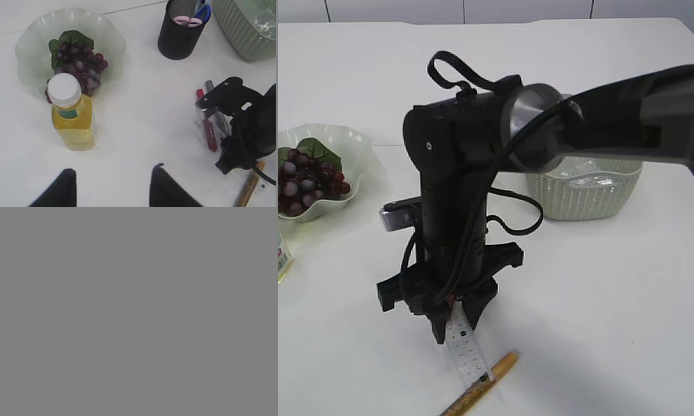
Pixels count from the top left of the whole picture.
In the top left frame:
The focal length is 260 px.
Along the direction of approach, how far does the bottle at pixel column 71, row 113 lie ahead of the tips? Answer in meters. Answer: The bottle at pixel column 71, row 113: 0.228 meters.
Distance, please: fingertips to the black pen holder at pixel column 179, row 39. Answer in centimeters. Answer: That's about 44.7 centimeters.
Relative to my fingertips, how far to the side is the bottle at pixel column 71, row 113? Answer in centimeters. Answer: It comes to 5.3 centimeters to the left.
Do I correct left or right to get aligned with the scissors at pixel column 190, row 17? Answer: Right, that's it.
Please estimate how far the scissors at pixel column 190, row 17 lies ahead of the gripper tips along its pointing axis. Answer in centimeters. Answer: Approximately 41.5 centimeters.
